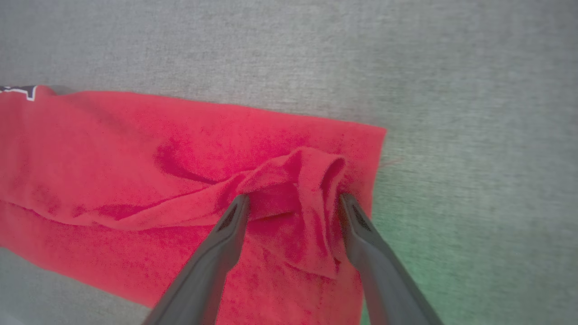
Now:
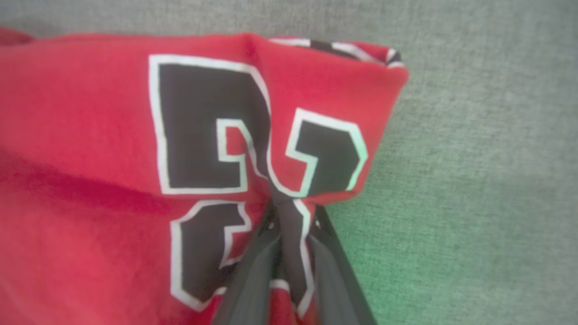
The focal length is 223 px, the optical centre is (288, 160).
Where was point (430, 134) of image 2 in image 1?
[449, 106]
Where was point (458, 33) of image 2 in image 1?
[461, 33]
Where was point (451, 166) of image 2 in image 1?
[472, 132]
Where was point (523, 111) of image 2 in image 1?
[529, 87]
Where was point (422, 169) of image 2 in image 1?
[446, 136]
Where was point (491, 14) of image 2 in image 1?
[485, 20]
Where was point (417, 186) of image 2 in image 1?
[444, 150]
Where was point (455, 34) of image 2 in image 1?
[459, 34]
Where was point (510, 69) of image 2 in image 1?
[509, 56]
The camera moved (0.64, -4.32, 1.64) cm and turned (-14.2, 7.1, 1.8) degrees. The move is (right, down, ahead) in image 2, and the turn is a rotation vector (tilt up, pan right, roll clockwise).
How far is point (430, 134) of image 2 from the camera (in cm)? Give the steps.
Same point in image 1: (449, 106)
Lens distortion: small
With the camera's turn undone = (449, 106) rotated by (14.2, -7.1, -1.8) degrees = (420, 45)
Parallax in y = 45 - 134 = -89 px
Pixels from centre = 45 - 160 = -115 px
Depth = (focal length * move down - pixels from centre * move ahead) / parallax = (223 * (-4.32) - (-115) * 1.64) / (-89) = (-963.36 - (-188.6)) / (-89) = -774.76 / (-89) = 8.7 cm
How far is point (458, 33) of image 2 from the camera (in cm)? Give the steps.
Same point in image 1: (461, 33)
Lens distortion: small
With the camera's turn undone = (461, 33) rotated by (14.2, -7.1, -1.8) degrees = (443, -43)
Parallax in y = -43 - 33 = -76 px
Pixels from centre = -43 - 160 = -203 px
Depth = (focal length * move down - pixels from centre * move ahead) / parallax = (223 * (-4.32) - (-203) * 1.64) / (-76) = (-963.36 - (-332.92)) / (-76) = -630.44 / (-76) = 8.3 cm
